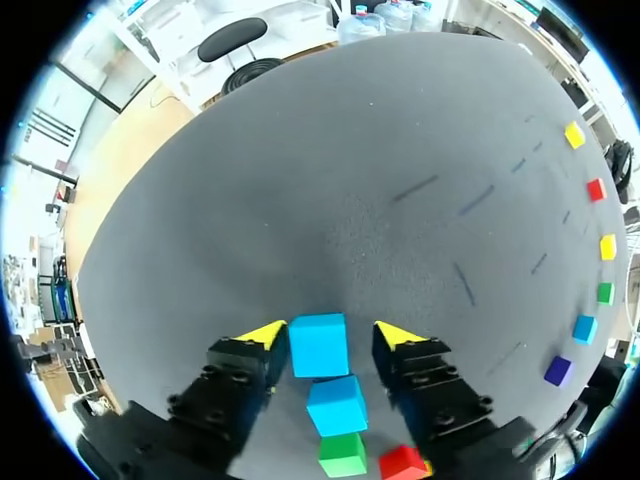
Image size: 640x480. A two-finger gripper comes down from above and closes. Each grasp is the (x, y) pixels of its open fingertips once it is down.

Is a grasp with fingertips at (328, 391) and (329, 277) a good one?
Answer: No

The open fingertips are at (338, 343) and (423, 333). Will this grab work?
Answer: No

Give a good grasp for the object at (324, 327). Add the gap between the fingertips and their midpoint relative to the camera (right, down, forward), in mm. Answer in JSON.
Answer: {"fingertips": [[281, 341], [365, 335]], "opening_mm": 53, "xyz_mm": [-4, 59, 120]}

